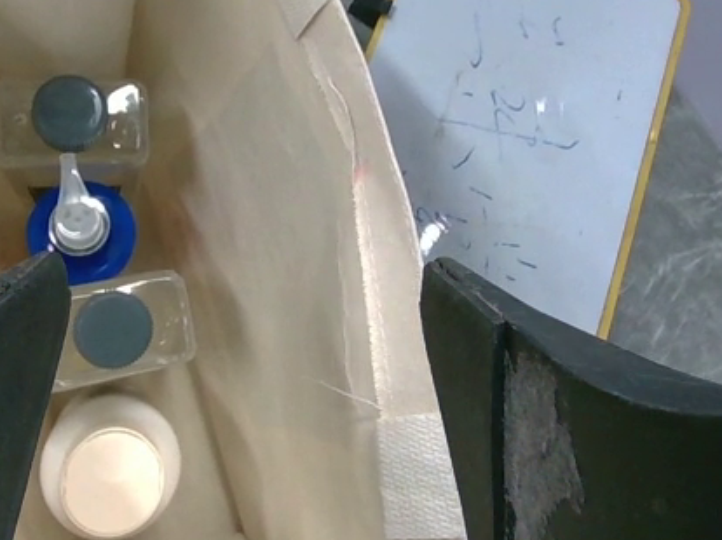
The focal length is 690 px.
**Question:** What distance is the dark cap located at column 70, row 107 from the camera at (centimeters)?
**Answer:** 31.8

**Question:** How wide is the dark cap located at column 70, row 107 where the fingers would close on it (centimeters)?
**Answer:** 3.4

